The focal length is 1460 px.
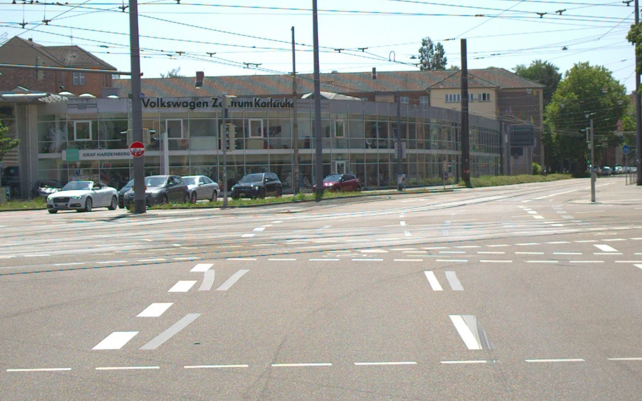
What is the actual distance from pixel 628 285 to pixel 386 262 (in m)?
5.01

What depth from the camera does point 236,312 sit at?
16.3 m

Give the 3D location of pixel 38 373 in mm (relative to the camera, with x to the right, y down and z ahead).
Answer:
(-2231, 1358, 11485)

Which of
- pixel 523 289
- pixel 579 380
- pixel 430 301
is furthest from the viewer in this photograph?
pixel 523 289

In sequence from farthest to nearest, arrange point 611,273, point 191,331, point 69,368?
point 611,273, point 191,331, point 69,368

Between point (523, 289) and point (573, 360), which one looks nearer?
point (573, 360)

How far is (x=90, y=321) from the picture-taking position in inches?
606

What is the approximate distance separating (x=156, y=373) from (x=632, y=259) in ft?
46.3

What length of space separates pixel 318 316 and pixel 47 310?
10.5ft

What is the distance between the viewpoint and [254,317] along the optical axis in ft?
51.7

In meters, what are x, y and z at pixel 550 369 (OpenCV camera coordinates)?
(1.83, 1.34, 11.61)

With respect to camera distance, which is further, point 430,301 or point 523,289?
point 523,289

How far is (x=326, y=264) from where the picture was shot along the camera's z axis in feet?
75.7

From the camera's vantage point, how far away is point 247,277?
20.8 m

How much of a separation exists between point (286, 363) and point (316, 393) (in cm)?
170

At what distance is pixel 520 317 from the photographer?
1581 cm

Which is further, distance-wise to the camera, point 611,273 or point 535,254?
point 535,254

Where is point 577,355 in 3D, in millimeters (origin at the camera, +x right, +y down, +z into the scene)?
(2223, 1335, 12621)

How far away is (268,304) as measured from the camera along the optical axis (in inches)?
675

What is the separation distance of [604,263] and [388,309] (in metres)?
7.73

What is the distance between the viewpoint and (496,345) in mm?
13384

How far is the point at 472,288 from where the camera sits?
19.0m

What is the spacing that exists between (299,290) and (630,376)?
820 centimetres
